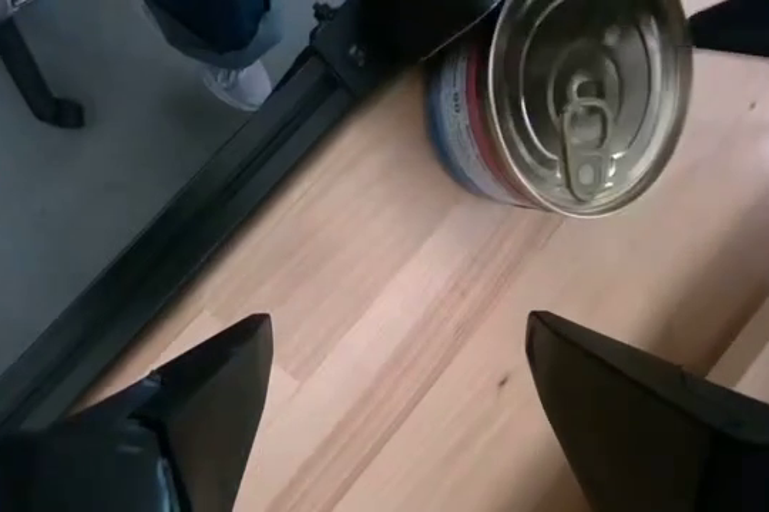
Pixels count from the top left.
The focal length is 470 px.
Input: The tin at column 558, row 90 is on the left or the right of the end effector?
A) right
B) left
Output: A
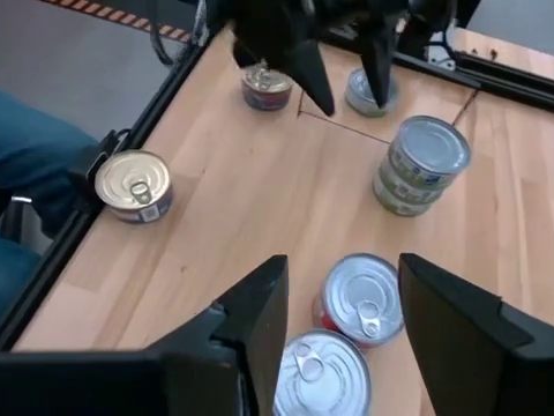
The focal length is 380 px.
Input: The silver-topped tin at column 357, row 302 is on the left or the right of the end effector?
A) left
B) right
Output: B
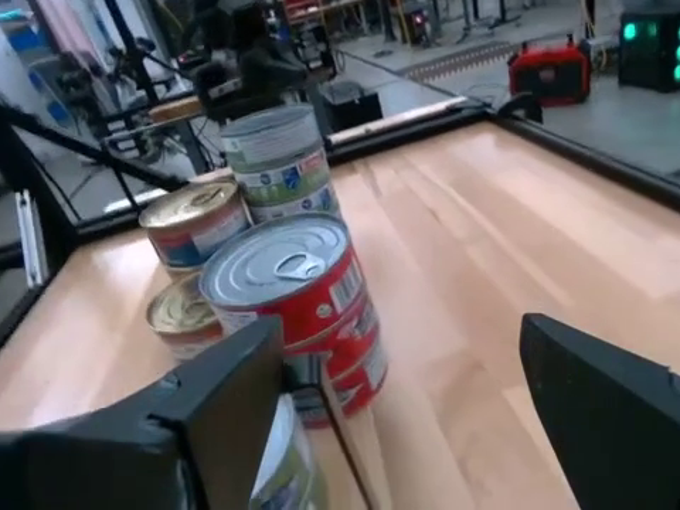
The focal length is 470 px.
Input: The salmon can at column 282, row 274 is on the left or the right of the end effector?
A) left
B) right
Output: A
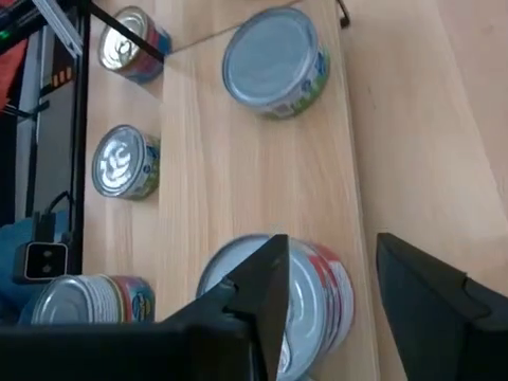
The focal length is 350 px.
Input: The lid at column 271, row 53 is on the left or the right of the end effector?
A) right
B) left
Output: B
